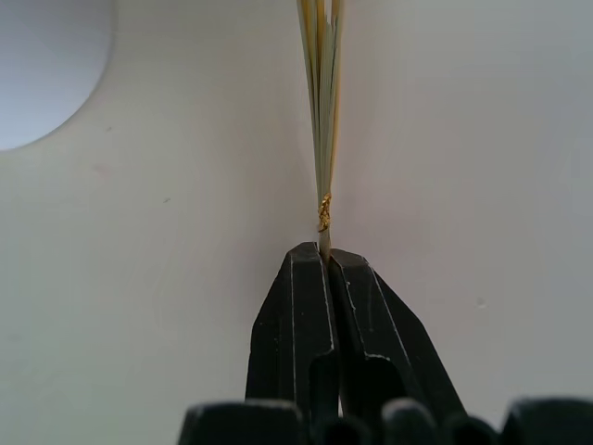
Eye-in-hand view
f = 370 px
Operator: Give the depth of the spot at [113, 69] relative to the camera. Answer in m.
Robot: 0.121 m
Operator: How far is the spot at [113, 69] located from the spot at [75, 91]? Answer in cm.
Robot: 1.4 cm
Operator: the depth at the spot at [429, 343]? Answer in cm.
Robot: 6.3 cm
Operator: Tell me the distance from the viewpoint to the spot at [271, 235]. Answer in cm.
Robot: 11.2 cm
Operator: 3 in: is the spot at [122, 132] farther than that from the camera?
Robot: Yes
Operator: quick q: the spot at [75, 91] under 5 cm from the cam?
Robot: No
